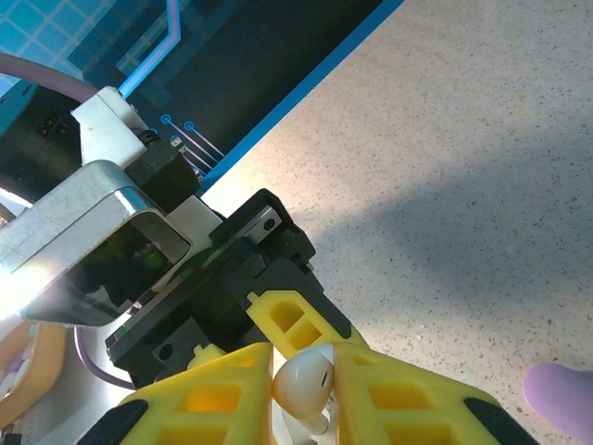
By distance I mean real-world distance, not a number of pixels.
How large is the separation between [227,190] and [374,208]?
1.010 ft

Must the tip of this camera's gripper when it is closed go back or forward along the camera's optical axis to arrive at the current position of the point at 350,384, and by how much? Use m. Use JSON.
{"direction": "back", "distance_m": 0.025}

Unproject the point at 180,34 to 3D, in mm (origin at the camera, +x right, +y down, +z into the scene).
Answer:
(-192, -313, 588)

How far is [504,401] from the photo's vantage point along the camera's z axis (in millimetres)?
286

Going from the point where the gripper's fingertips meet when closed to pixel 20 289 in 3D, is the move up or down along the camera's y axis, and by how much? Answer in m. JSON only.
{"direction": "up", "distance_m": 0.019}

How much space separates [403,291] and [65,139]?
32.5cm

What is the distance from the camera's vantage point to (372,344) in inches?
14.55

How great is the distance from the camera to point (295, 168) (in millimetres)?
579

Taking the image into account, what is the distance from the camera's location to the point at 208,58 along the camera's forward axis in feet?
2.057

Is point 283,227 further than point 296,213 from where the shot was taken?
No

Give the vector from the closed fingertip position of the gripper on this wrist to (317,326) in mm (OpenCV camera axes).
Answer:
(6, 1, 36)

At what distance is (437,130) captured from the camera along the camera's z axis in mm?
455

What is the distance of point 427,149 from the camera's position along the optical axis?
449 mm

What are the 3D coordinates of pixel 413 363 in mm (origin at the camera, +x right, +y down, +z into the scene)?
(109, 129, 339)

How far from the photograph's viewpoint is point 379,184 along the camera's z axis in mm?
467

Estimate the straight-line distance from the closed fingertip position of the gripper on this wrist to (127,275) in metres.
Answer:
0.059

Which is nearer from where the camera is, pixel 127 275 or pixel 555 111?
pixel 127 275

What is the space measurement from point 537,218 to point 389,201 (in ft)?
0.515

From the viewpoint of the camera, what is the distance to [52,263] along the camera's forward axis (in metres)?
0.089

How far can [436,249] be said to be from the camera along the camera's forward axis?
38.1 centimetres

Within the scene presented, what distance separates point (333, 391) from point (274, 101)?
0.699 m

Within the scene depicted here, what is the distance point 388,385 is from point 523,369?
287mm

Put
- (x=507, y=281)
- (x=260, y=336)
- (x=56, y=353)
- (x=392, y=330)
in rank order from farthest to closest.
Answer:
(x=56, y=353) > (x=392, y=330) > (x=507, y=281) > (x=260, y=336)

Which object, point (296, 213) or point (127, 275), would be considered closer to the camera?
point (127, 275)

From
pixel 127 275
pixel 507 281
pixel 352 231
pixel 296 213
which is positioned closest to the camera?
pixel 127 275

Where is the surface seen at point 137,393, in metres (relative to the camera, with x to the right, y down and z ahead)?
(-0.029, 0.031, 0.066)

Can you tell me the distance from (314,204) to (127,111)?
40.8 centimetres
